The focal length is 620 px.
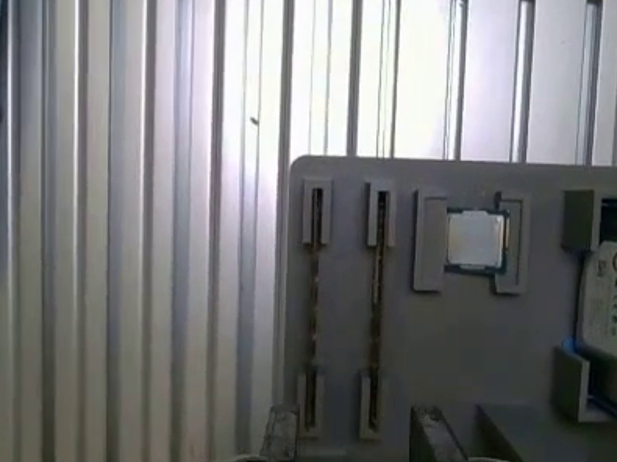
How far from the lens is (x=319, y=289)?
360mm

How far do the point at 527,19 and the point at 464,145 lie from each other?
0.267ft

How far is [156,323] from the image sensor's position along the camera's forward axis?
14.55 inches

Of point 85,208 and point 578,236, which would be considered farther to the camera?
point 85,208

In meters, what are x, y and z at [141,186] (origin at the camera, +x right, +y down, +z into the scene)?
(-0.099, -0.026, 0.367)

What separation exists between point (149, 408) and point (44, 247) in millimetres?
116

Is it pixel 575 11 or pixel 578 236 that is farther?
pixel 575 11

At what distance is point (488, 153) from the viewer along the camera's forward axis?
0.364 m

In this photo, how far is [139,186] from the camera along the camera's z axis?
366mm

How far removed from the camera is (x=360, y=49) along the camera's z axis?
36.2cm

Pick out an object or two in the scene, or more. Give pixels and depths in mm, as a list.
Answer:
- ram [316, 303]: 360 mm
- grey holder [466, 372]: 363 mm
- square processor chip [477, 241]: 351 mm
- slatted table [122, 186]: 368 mm

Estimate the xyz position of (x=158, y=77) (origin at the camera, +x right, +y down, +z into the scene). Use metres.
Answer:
(-0.087, -0.090, 0.364)

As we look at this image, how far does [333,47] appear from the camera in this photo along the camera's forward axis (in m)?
0.363

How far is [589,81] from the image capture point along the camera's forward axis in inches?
14.29

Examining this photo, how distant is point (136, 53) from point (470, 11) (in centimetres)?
19.6

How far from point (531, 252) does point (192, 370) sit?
213 millimetres

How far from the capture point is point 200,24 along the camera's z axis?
36.2 cm
